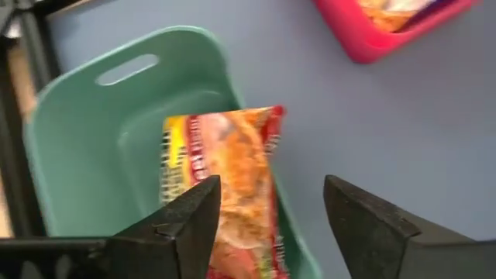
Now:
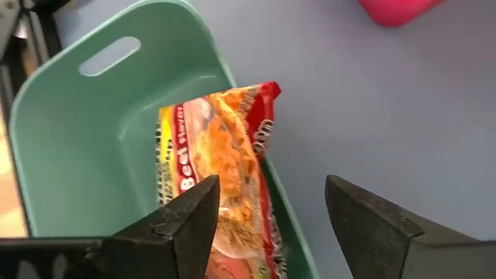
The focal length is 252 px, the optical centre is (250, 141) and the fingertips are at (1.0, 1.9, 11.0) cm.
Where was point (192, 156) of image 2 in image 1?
[209, 162]
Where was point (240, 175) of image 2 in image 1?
[253, 179]
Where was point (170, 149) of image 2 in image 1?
[183, 156]
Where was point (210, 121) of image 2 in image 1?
[229, 134]
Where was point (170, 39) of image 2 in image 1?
[185, 60]
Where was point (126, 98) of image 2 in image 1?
[131, 106]
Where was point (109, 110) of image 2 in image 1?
[114, 116]
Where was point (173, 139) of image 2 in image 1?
[186, 147]
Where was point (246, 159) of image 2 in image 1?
[259, 166]
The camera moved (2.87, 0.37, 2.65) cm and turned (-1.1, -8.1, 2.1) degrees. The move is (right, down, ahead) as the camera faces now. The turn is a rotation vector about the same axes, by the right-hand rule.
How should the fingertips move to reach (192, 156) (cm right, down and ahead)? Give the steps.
Match in image 1: (209, 162)
Lens distortion: small
Without the rotation = (209, 162) rotated by (1.1, 8.1, -2.1) degrees = (246, 158)
Disparity in x = 246 - 192 = 54 px
Pixels from centre = 246 - 250 = -4 px
Depth = (focal length × move right - pixels from centre × move ahead) / disparity = (252 × 2.87 - (-4) × 2.65) / 54 = (723.24 - (-10.6)) / 54 = 733.84 / 54 = 13.6 cm
Right of the camera = (x - centre x) × depth / focal length = (192 - 250) × 13.6 / 252 = -3.1 cm
Down from the camera = (y - centre y) × depth / focal length = (156 - 141) × 13.6 / 252 = 0.8 cm
From the fingertips = (right, down, depth) - fingertips = (-3.1, 0.8, 13.6) - (1.0, 1.9, 11.0) = (-4.1, -1.1, 2.6) cm
Between the fingers? no
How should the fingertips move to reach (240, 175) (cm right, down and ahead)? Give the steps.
Match in image 1: (253, 179)
Lens distortion: small
Without the rotation = (253, 179) rotated by (1.1, 8.1, -2.1) degrees = (290, 174)
Disparity in x = 290 - 240 = 50 px
Pixels from centre = 290 - 250 = 40 px
Depth = (focal length × move right - pixels from centre × move ahead) / disparity = (252 × 2.87 - 40 × 2.65) / 50 = (723.24 - 106) / 50 = 617.24 / 50 = 12.3 cm
Right of the camera = (x - centre x) × depth / focal length = (240 - 250) × 12.3 / 252 = -0.5 cm
Down from the camera = (y - centre y) × depth / focal length = (175 - 141) × 12.3 / 252 = 1.7 cm
From the fingertips = (right, down, depth) - fingertips = (-0.5, 1.7, 12.3) - (1.0, 1.9, 11.0) = (-1.5, -0.2, 1.3) cm
Between the fingers? maybe
